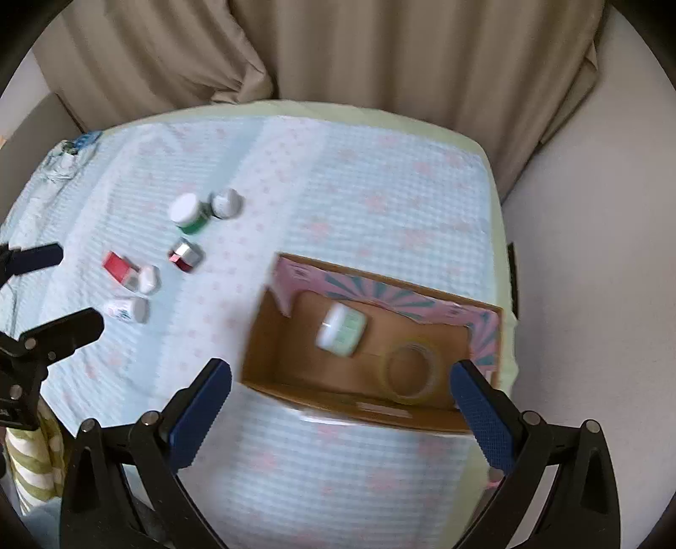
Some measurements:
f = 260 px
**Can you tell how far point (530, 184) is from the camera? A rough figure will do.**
59cm

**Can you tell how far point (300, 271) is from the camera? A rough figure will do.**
36cm

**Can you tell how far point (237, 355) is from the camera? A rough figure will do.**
39cm

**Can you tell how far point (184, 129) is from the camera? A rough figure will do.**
59cm

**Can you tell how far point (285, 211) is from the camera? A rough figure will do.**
48cm

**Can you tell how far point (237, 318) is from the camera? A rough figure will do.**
41cm

